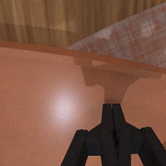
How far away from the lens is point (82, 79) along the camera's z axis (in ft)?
0.391

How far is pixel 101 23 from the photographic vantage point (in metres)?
0.099

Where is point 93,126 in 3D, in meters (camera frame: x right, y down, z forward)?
(0.010, 0.043, 0.151)

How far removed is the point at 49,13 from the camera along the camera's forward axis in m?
0.094

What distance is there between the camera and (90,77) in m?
0.119

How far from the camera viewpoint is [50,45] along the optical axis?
10.7cm

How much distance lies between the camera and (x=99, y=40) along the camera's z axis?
0.345ft

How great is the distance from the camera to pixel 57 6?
0.301 feet

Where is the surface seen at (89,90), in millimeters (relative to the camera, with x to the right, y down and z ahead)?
(5, 6, 126)

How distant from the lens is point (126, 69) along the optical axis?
10.5cm

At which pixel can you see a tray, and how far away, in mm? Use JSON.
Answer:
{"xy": [60, 102], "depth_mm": 132}
